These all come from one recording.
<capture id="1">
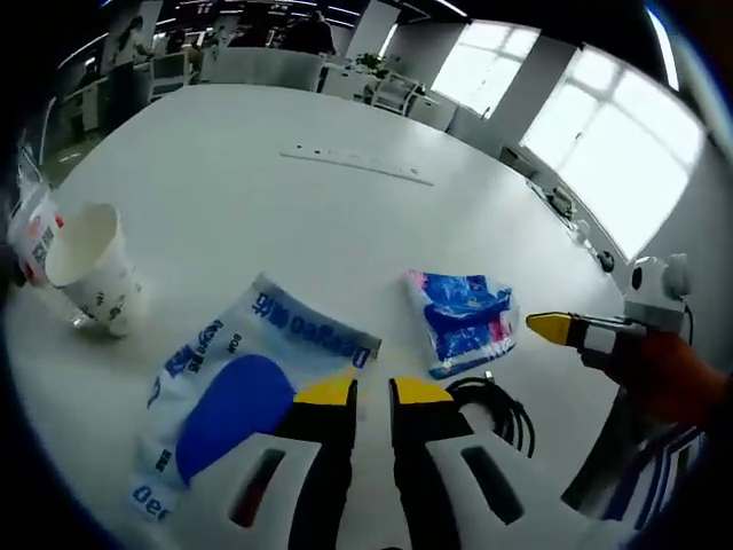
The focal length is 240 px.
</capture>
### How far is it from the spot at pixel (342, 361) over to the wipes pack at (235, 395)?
About 3.0 inches.

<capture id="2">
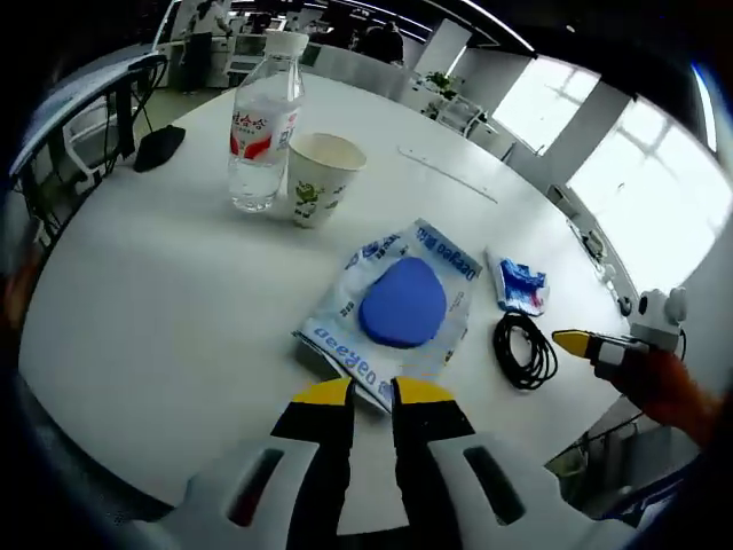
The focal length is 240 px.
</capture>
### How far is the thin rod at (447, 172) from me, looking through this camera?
Depth: 19.9 inches.

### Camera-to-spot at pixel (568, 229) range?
Around 39.0 inches.

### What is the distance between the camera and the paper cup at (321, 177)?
It's about 7.3 inches away.

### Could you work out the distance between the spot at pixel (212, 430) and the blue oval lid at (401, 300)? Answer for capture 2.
Just about 7.5 inches.

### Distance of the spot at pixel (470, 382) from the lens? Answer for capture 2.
Roughly 8.2 inches.

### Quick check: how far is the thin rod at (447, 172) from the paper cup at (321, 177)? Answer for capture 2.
16.3 inches or so.

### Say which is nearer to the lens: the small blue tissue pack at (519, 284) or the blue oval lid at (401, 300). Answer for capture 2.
The nearer one is the blue oval lid.

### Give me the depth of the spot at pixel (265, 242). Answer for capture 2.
Close to 8.2 inches.

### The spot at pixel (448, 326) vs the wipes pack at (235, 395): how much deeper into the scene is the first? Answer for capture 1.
The spot at pixel (448, 326) sits 3.4 inches further back.

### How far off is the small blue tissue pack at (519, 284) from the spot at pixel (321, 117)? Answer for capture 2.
Approximately 19.7 inches.

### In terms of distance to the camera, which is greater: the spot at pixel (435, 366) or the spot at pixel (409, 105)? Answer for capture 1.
The spot at pixel (409, 105) is more distant.

